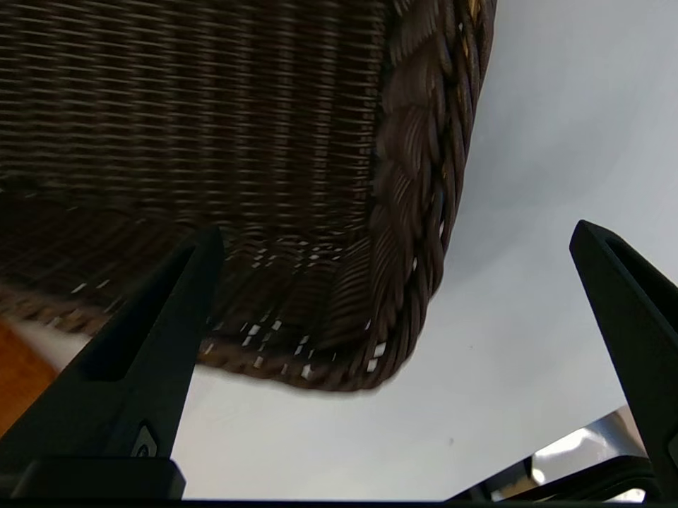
**Question:** In the actual world, the surface at x=271, y=457 is how far from the surface at x=275, y=453?
**Answer:** ~0.5 cm

**Question:** What is the depth value of the surface at x=271, y=457?
**Answer:** ~32.2 cm

**Question:** Quick one: the surface at x=611, y=115 or the surface at x=314, y=434, which is farther out from the camera?
**Answer:** the surface at x=314, y=434

**Question:** Which is closer to where the photo was taken from, the surface at x=133, y=154 or the surface at x=275, y=453?
**Answer:** the surface at x=133, y=154

**Question:** Tell me the distance from the viewpoint to the surface at x=526, y=268.
**Answer:** ~28.3 cm

